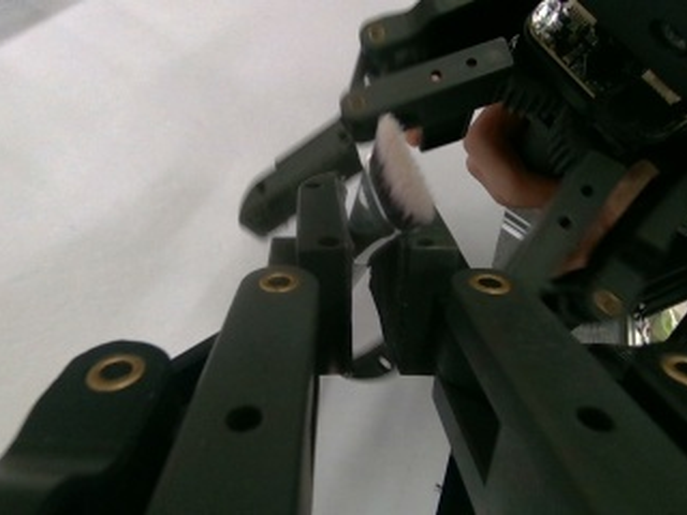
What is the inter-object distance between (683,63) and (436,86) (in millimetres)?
59

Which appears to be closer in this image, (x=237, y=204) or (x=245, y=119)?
(x=237, y=204)

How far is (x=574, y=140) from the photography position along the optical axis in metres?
0.133

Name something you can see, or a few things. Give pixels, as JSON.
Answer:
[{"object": "brush", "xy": [402, 181]}]

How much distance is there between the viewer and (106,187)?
0.213 metres

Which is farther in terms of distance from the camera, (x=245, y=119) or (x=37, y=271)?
(x=245, y=119)

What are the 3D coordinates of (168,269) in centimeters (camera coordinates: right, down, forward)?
(-7.8, 0.5, 20.5)

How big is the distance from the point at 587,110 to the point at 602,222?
3.0 cm

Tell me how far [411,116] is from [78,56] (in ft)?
0.672

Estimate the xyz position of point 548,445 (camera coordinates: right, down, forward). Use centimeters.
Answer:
(2.1, 1.9, 4.7)

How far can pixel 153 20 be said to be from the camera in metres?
0.283

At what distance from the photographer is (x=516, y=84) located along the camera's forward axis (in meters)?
0.139

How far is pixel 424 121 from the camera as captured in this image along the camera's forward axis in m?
0.143

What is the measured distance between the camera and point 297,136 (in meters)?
0.283

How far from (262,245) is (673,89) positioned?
0.171 metres

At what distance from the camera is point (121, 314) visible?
187 millimetres

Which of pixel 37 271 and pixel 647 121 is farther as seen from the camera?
pixel 37 271

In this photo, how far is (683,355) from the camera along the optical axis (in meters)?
0.063
